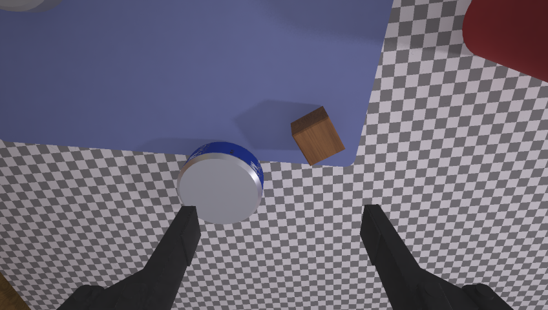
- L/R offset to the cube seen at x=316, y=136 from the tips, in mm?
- Right by 33 mm.
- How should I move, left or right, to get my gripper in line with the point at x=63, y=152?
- Left.
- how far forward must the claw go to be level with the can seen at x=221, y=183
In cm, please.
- About 11.3 cm.
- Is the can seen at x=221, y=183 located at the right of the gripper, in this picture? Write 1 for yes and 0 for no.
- 0
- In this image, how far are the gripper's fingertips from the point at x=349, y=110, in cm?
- About 16.3 cm.
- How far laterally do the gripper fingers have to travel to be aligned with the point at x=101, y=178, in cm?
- Left by 20.1 cm.
